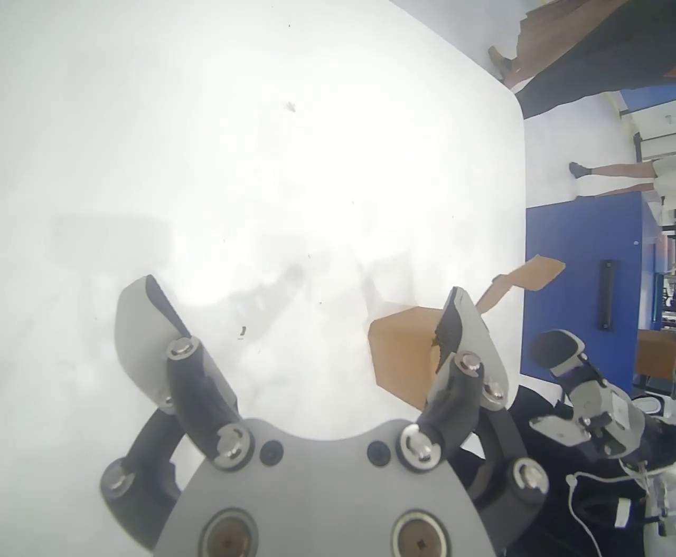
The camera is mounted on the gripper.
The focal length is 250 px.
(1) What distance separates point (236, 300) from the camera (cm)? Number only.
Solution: 21
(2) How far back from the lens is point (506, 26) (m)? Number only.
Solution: 1.84
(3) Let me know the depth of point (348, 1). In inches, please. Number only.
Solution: 10
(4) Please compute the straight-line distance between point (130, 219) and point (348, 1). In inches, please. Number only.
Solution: 13
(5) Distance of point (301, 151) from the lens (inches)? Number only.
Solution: 9
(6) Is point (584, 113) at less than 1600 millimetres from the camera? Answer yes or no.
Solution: no
